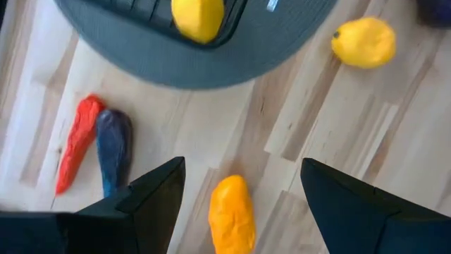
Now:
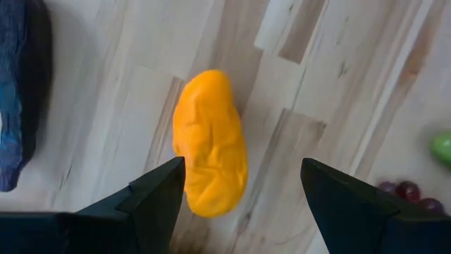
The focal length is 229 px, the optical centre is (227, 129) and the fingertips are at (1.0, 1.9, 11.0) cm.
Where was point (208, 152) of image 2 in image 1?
[231, 229]
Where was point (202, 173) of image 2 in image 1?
[227, 241]
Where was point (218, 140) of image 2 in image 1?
[237, 222]
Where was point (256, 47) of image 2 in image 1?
[265, 151]
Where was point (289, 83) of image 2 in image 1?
[287, 174]
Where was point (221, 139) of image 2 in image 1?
[240, 221]
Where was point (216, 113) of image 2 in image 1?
[237, 207]
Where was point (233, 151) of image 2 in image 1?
[247, 228]
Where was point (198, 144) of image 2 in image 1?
[225, 225]
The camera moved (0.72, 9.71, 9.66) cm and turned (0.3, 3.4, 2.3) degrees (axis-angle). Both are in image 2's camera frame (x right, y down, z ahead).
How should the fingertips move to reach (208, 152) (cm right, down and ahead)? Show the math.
Same point in image 1: (231, 229)
Lens distortion: small
Without the rotation = (231, 229) rotated by (-0.3, -3.4, -2.3) degrees = (221, 230)
Shift in y = 230 − 152 = 78 px
Pixels from centre = 230 − 129 = 101 px
Depth = (focal length × move down − pixels from centre × move ahead) / shift = (229 × 9.71 − 101 × 9.66) / 78 = (2223.59 − 975.66) / 78 = 1247.93 / 78 = 16.0 cm
Right of the camera = (x − centre x) × depth / focal length = (208 − 227) × 16.0 / 229 = -1.3 cm
Down from the camera = (y − centre y) × depth / focal length = (152 − 129) × 16.0 / 229 = 1.6 cm
From the fingertips = (right, down, depth) − fingertips = (-1.3, 1.6, 16.0) − (1.0, 1.9, 11.0) = (-2.3, -0.3, 5.0) cm
If I closed now, would that point be between the fingertips? no
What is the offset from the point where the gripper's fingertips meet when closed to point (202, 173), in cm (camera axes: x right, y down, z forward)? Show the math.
Same point in image 1: (227, 241)
Lens distortion: small
Without the rotation = (227, 241) rotated by (-0.3, -3.4, -2.3) degrees = (218, 243)
Shift in y = 243 − 173 = 70 px
Pixels from centre = 243 − 129 = 114 px
Depth = (focal length × move down − pixels from centre × move ahead) / shift = (229 × 9.71 − 114 × 9.66) / 70 = (2223.59 − 1101.24) / 70 = 1122.35 / 70 = 16.0 cm
Right of the camera = (x − centre x) × depth / focal length = (202 − 227) × 16.0 / 229 = -1.7 cm
Down from the camera = (y − centre y) × depth / focal length = (173 − 129) × 16.0 / 229 = 3.1 cm
From the fingertips = (right, down, depth) − fingertips = (-1.7, 3.1, 16.0) − (1.0, 1.9, 11.0) = (-2.7, 1.2, 5.0) cm
If I closed now, would that point be between the fingertips? no
